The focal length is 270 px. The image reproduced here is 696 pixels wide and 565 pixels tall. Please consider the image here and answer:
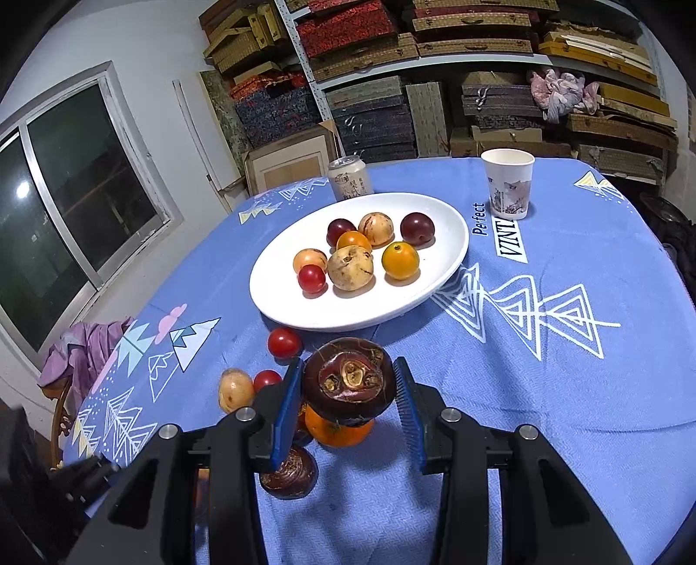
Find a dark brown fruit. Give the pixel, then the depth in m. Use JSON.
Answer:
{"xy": [350, 378], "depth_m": 0.107}

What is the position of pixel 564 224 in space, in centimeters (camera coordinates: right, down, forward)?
(28.5, -9.6, 26.2)

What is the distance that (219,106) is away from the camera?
1219mm

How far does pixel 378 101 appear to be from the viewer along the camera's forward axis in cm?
105.3

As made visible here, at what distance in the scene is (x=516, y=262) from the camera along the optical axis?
0.244 meters

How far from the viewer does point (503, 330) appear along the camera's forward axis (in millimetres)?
187

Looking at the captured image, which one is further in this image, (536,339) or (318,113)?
(318,113)

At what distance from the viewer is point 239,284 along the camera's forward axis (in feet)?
1.254

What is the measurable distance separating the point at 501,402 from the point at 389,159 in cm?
137.6

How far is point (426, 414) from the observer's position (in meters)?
0.080

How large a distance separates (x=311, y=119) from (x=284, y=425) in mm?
1578

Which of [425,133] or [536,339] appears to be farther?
[425,133]

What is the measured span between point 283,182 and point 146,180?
0.809 meters

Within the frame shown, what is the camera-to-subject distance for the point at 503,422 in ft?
0.474

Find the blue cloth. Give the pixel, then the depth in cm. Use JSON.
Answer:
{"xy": [544, 391], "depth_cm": 14.6}

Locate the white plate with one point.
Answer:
[440,270]

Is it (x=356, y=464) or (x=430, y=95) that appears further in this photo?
(x=430, y=95)

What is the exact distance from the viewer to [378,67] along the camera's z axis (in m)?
0.900

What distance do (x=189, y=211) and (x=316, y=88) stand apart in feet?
3.140

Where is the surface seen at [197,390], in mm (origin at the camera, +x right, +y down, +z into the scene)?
(-169, 104, 250)
